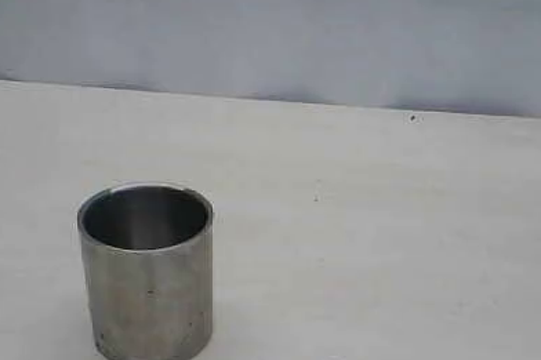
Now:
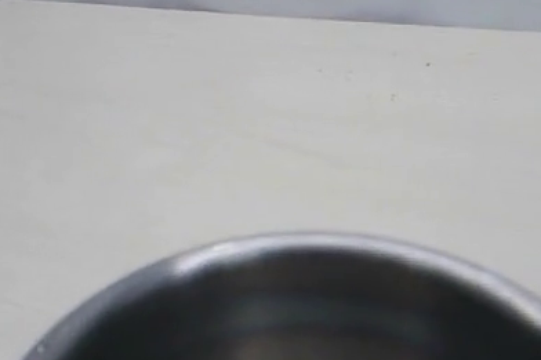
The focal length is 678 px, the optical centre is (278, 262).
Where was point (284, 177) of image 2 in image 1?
[88, 167]
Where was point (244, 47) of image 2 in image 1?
[39, 93]
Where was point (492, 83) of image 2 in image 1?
[189, 115]
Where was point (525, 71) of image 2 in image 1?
[205, 108]
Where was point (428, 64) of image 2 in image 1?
[154, 104]
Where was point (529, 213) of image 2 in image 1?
[209, 177]
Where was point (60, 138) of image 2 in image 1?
out of view
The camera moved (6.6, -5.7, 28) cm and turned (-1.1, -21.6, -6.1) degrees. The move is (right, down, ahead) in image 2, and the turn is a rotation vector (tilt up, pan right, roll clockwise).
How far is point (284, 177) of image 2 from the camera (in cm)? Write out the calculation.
Same point in image 1: (88, 167)
Lens distortion: small
Without the rotation = (88, 167) rotated by (1.1, 21.6, 6.1) degrees = (359, 151)
Shift in x = 359 - 284 = 75 px
Pixels from centre = 359 - 278 = 81 px
Depth = (focal length * move right - pixels from centre * move ahead) / shift = (678 * 6.6 - 81 * 28) / 75 = (4474.8 - 2268) / 75 = 2206.8 / 75 = 29.4 cm
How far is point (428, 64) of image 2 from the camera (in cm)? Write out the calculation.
Same point in image 1: (154, 104)
Lens distortion: small
Without the rotation = (154, 104) rotated by (1.1, 21.6, 6.1) degrees = (431, 90)
Shift in y = 90 - 64 = 26 px
Pixels from centre = 90 - 262 = -172 px
Depth = (focal length * move down - pixels from centre * move ahead) / shift = (678 * (-5.7) - (-172) * 28) / 26 = (-3864.6 - (-4816)) / 26 = 951.4 / 26 = 36.6 cm
